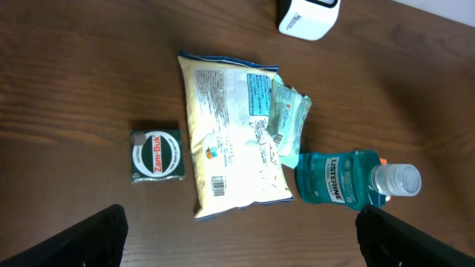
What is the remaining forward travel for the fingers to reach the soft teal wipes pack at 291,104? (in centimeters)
Approximately 27.2 centimeters
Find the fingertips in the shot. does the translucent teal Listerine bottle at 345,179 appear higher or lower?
Higher
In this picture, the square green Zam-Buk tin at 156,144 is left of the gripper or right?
Left
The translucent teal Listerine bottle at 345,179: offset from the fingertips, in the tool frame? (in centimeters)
12.7 centimeters right / 10.3 centimeters down / 16.4 centimeters forward
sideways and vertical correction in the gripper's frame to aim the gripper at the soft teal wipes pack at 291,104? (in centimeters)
7.7 centimeters right / 4.8 centimeters down
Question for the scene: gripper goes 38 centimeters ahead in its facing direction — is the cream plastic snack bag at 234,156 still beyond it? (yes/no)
No
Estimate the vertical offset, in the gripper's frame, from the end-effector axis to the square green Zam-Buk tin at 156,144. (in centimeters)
6.9 centimeters down
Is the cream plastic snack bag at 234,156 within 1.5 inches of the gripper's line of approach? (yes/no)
No
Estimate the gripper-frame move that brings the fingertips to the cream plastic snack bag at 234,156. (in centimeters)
0.6 centimeters left / 8.9 centimeters down / 19.3 centimeters forward
